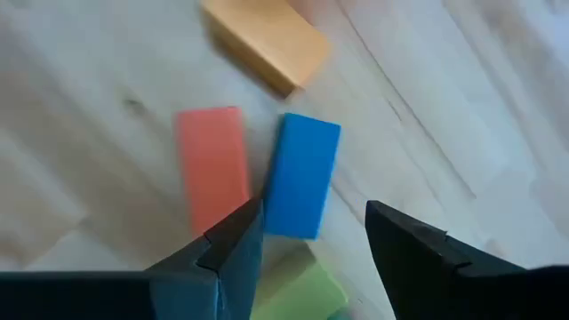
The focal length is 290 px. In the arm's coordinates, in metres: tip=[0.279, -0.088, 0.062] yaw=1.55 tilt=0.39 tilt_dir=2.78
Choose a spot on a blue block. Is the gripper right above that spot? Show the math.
Blue block: at (308, 136)
Where the gripper would land: (298, 198)
Offset right in the picture ≈ 0.005 m
Offset up in the picture ≈ 0.031 m
Picture right, in the arm's axes = (cos(yaw), sin(yaw)) = (cos(1.55), sin(1.55)) = (0.021, 1.000)
Picture up, in the arm's axes = (-sin(yaw), cos(yaw)) = (-1.000, 0.021)
Move = offset right × picture right + offset up × picture up = 0.005 × (0.021, 1.000) + 0.031 × (-1.000, 0.021) = (-0.031, 0.006) m
New position = tip + move = (0.279, -0.088) + (-0.031, 0.006) = (0.248, -0.082) m
Distance to move = √((-0.031)² + 0.006²) = 0.032 m
Lined up (within 0.02 m)? 0.032 ≥ 0.02, so no
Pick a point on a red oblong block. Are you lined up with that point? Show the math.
Red oblong block: at (208, 127)
Where the gripper would land: (298, 198)
Offset right in the picture ≈ -0.045 m
Offset up in the picture ≈ 0.034 m
Picture right, in the arm's axes = (cos(yaw), sin(yaw)) = (cos(1.55), sin(1.55)) = (0.021, 1.000)
Picture up, in the arm's axes = (-sin(yaw), cos(yaw)) = (-1.000, 0.021)
Move = offset right × picture right + offset up × picture up = -0.045 × (0.021, 1.000) + 0.034 × (-1.000, 0.021) = (-0.035, -0.044) m
New position = tip + move = (0.279, -0.088) + (-0.035, -0.044) = (0.244, -0.132) m
Distance to move = √((-0.035)² + (-0.044)²) = 0.056 m
Lined up (within 0.02 m)? 0.056 ≥ 0.02, so no
